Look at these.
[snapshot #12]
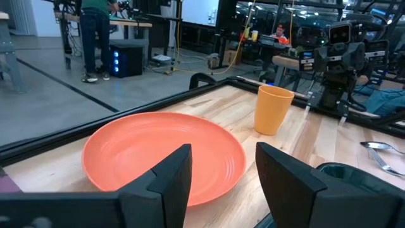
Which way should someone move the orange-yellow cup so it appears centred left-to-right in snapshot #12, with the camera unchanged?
left
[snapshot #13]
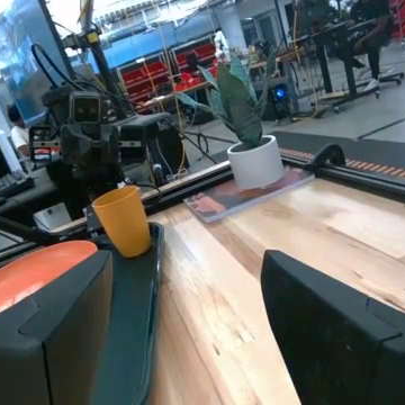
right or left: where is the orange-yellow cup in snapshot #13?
left
